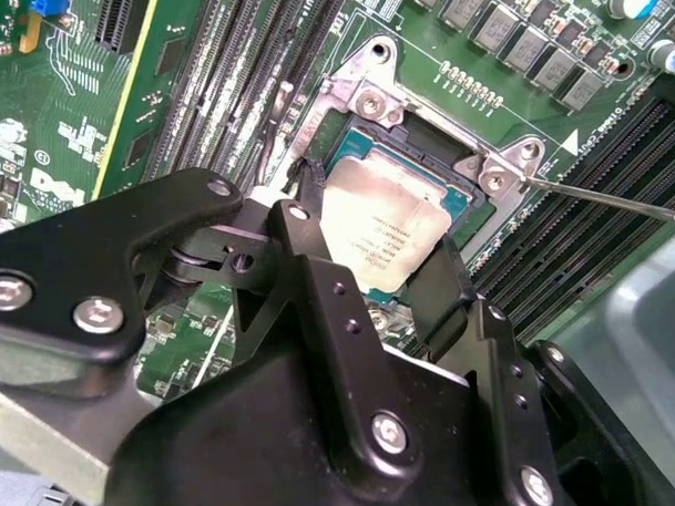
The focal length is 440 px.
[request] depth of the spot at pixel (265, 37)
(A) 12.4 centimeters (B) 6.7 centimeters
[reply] (A) 12.4 centimeters
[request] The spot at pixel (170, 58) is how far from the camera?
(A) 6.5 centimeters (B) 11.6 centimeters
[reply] (B) 11.6 centimeters
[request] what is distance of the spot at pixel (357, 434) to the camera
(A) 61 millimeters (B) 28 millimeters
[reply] (A) 61 millimeters
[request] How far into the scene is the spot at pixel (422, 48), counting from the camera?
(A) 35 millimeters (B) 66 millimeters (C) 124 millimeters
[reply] (C) 124 millimeters
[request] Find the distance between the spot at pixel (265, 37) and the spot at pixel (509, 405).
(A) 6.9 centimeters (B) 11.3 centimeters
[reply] (B) 11.3 centimeters
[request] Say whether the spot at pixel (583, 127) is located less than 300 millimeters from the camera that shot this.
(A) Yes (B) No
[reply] (A) Yes
